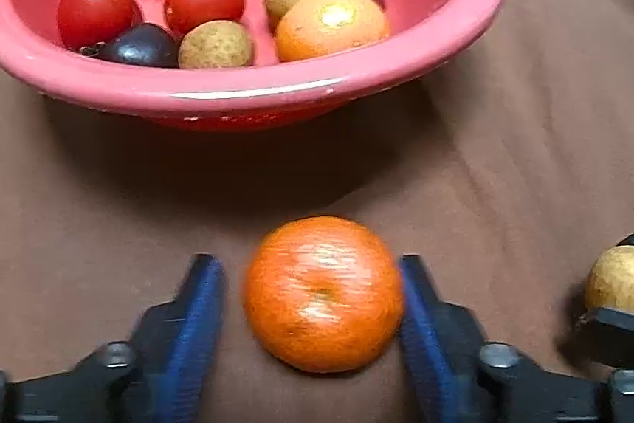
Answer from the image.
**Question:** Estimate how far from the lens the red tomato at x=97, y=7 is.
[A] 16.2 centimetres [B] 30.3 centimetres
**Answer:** [A]

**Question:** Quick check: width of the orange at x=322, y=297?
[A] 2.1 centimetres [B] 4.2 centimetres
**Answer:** [B]

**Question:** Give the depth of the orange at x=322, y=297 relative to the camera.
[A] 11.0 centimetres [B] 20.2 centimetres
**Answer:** [A]

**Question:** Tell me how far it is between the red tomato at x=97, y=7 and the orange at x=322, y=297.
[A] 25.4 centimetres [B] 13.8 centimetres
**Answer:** [B]

